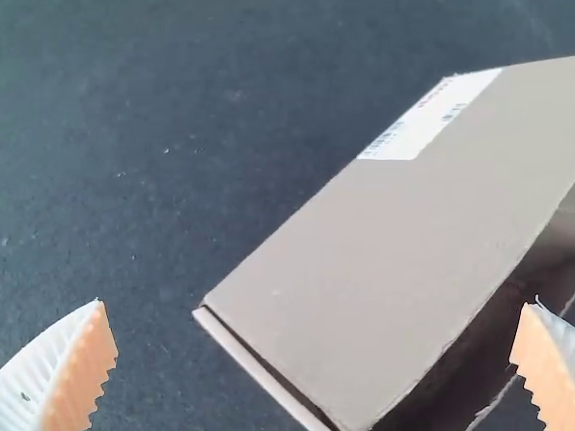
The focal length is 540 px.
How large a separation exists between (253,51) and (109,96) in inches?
4.24

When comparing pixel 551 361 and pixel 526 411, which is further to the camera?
pixel 526 411

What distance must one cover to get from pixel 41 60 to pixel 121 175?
13.2 cm

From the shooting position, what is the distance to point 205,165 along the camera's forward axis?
33.5 centimetres

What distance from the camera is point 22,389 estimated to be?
0.295ft

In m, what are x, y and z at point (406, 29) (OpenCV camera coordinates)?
(0.090, -0.144, 0.379)

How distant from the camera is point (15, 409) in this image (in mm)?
84

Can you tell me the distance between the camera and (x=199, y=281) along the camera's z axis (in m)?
0.312

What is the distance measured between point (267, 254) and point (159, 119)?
0.165 meters

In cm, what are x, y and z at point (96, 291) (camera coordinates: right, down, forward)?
(-11.8, 4.6, 30.6)

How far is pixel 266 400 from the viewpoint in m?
0.293

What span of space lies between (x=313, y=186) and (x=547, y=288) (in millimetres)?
158

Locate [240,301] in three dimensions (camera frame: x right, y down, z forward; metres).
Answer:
(-0.019, 0.034, 0.209)

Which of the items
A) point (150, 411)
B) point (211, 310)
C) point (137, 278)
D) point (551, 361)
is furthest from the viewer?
point (137, 278)

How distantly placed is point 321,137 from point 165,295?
14.2cm

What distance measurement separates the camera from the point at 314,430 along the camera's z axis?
0.208 meters

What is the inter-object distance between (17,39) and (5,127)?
3.43 inches

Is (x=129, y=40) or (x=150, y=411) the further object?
(x=129, y=40)

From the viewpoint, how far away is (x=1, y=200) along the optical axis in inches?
12.60

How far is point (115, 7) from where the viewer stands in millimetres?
373

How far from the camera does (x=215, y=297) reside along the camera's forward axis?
22.0cm

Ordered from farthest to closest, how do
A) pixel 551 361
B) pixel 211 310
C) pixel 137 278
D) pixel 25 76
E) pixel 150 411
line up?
1. pixel 25 76
2. pixel 137 278
3. pixel 150 411
4. pixel 211 310
5. pixel 551 361

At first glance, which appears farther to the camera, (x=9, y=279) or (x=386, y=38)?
(x=386, y=38)
